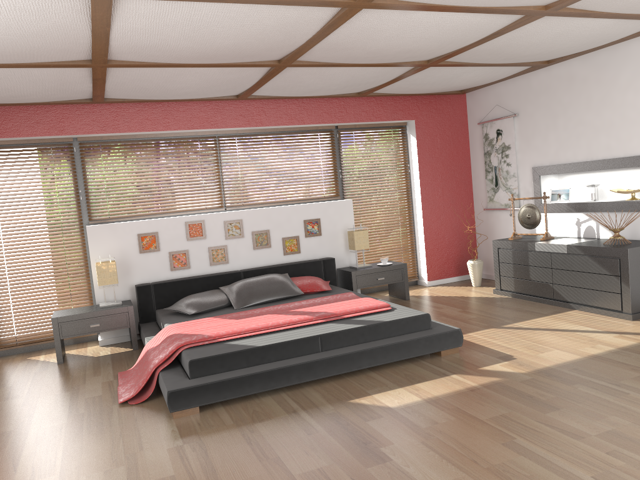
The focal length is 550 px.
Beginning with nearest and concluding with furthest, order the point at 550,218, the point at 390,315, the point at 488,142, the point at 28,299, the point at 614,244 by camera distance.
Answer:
the point at 390,315 < the point at 614,244 < the point at 28,299 < the point at 550,218 < the point at 488,142

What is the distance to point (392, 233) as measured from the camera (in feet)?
23.2

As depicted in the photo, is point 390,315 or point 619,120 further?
point 619,120

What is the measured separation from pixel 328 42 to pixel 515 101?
129 inches

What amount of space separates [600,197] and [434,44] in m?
2.80

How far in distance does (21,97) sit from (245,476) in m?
3.68

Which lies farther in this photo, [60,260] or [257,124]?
[257,124]

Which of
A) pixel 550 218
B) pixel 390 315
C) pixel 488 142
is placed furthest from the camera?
pixel 488 142

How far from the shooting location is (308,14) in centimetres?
332

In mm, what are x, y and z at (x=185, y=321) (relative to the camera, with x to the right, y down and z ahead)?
(-1133, 689, 4683)

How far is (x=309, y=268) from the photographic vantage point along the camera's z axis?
20.1 feet

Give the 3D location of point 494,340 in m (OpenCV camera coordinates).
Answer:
(1.39, 0.81, 4.44)

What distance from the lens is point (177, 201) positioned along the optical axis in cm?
602

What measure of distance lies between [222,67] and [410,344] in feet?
8.52

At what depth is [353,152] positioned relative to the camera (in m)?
6.86

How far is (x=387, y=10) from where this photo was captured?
3405mm

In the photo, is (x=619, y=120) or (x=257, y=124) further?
(x=257, y=124)

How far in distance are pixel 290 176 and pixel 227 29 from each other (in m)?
3.21

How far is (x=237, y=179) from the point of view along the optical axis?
20.6ft

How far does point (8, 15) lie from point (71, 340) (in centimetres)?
375

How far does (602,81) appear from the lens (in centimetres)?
529

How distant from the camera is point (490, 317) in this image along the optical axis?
17.0ft

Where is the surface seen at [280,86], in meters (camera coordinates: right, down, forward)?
(-0.37, -1.46, 5.28)
